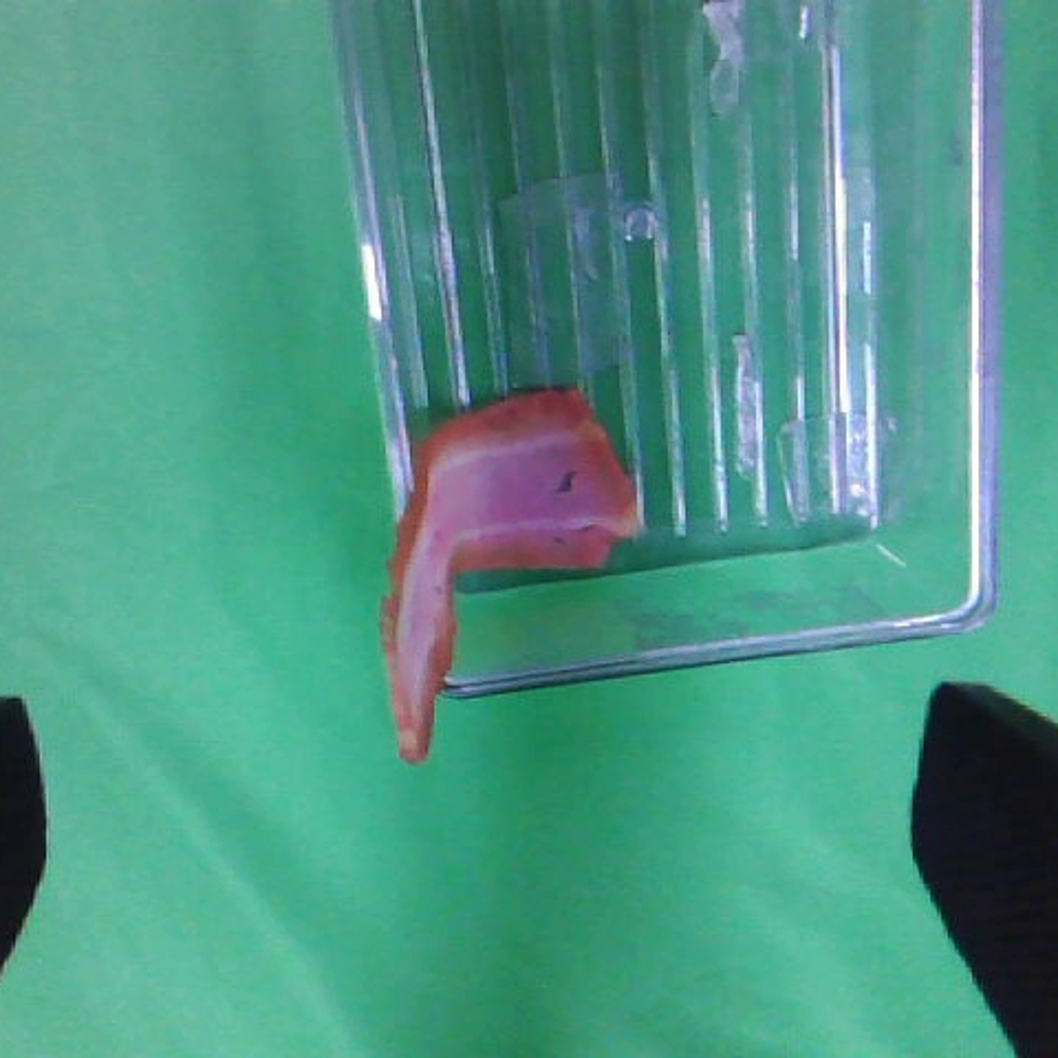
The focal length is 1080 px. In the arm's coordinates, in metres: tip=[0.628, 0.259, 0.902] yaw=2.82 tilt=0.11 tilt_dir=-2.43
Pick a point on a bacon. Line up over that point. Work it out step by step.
Bacon: at (523, 486)
Where the gripper would land: (433, 444)
Offset right in the picture ≈ 0.025 m
Offset up in the picture ≈ -0.014 m
Picture right, in the arm's axes = (cos(yaw), sin(yaw)) = (cos(2.82), sin(2.82)) = (-0.949, 0.316)
Picture up, in the arm's axes = (-sin(yaw), cos(yaw)) = (-0.316, -0.949)
Move = offset right * picture right + offset up * picture up = 0.025 * (-0.949, 0.316) + (-0.014) * (-0.316, -0.949) = (-0.019, 0.021) m
New position = tip + move = (0.628, 0.259) + (-0.019, 0.021) = (0.609, 0.280) m
Length of the move = sqrt((-0.019)^2 + 0.021^2) = 0.028 m
Already lined up (within 0.02 m)? 0.028 >= 0.02, so no
